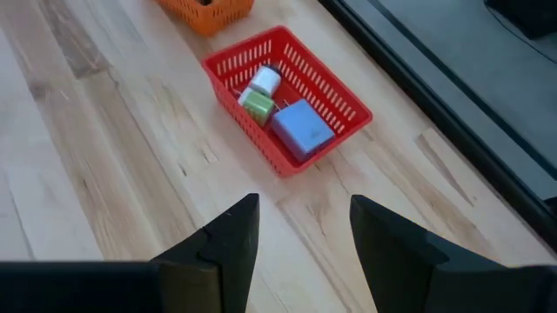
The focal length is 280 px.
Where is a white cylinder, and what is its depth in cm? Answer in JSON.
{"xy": [265, 81], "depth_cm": 31.8}
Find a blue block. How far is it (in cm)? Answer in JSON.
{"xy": [298, 125], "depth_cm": 30.2}
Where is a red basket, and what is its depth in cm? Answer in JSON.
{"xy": [273, 48], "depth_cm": 33.4}
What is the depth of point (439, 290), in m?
0.06
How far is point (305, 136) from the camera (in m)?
0.30
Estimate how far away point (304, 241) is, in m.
0.28
